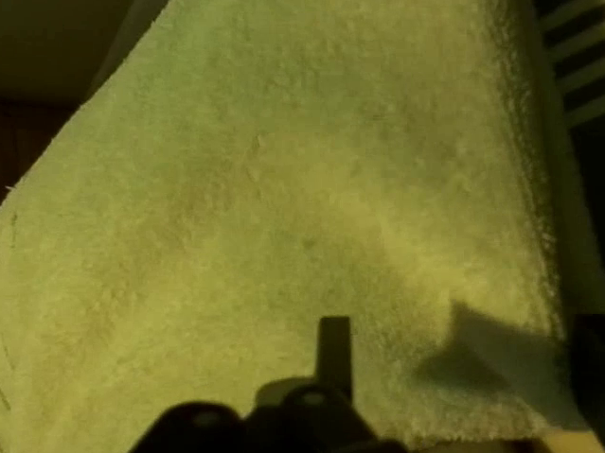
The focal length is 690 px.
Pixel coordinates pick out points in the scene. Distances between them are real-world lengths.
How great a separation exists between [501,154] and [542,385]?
6.0cm

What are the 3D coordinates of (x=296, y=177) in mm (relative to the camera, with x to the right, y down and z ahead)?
(-2, -15, 212)

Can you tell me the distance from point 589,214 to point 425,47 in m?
0.07

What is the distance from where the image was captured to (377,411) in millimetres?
182

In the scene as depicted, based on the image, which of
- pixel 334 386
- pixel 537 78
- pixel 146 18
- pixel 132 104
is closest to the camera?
pixel 334 386

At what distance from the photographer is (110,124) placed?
0.27 m

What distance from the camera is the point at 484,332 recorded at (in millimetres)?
170

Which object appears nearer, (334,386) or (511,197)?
(334,386)

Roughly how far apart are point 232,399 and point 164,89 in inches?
4.29

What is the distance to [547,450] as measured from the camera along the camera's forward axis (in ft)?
0.61

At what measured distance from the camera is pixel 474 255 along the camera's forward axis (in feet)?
0.57

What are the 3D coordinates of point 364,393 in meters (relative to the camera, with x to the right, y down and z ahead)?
(0.017, 0.046, 0.185)

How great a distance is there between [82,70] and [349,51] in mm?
2125

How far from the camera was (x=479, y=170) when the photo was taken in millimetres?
180

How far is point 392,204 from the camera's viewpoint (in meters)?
0.19

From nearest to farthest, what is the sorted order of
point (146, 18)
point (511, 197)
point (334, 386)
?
point (334, 386) → point (511, 197) → point (146, 18)

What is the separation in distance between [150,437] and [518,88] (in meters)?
0.13

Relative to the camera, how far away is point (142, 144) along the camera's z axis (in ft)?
0.80

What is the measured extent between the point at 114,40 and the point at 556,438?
2.10m

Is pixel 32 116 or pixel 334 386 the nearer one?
pixel 334 386

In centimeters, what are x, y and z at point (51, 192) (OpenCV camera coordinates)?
(-10.9, -1.4, 30.9)

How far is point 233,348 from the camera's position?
0.22 m

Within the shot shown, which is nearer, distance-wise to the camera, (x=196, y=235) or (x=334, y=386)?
(x=334, y=386)
